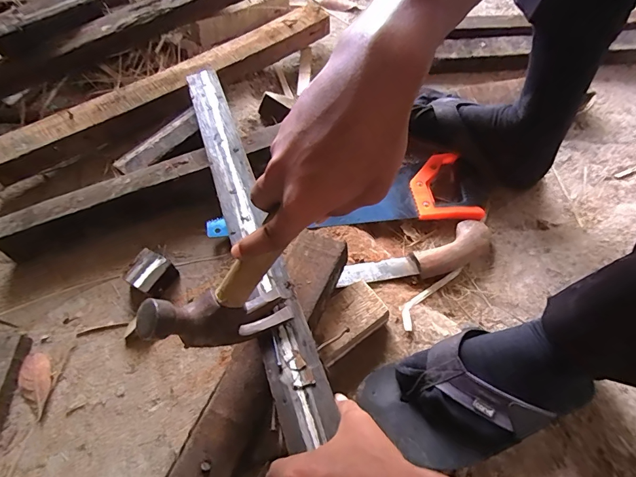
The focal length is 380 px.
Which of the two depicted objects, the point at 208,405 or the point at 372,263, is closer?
the point at 208,405

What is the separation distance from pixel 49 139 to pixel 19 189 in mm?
108

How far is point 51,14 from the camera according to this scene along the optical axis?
708 mm

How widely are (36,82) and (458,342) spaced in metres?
0.86

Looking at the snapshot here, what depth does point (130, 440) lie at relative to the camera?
1.396 ft

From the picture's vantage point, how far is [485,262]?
1.820 ft

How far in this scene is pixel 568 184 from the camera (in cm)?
61.7

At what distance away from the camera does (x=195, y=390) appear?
0.45m

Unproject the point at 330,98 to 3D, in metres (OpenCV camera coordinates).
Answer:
(0.007, -0.077, 0.213)

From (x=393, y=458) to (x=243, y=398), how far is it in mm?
156

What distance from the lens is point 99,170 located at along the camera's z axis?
663 millimetres

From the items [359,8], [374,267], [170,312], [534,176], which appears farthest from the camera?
[359,8]

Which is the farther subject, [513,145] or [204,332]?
[513,145]

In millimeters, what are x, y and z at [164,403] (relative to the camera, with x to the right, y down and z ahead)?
(-178, 191, 445)

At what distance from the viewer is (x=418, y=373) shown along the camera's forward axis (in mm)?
395

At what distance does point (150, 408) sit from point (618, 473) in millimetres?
514

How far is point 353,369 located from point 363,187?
11.26 inches

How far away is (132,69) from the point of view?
2.500 feet

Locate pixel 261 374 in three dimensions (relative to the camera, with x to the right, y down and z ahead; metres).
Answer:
(-0.055, 0.133, 0.375)

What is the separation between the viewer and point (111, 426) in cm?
43.4

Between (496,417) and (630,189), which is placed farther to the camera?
(630,189)

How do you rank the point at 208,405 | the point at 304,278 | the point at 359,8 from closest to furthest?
1. the point at 208,405
2. the point at 304,278
3. the point at 359,8

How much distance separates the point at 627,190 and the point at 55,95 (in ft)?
3.40
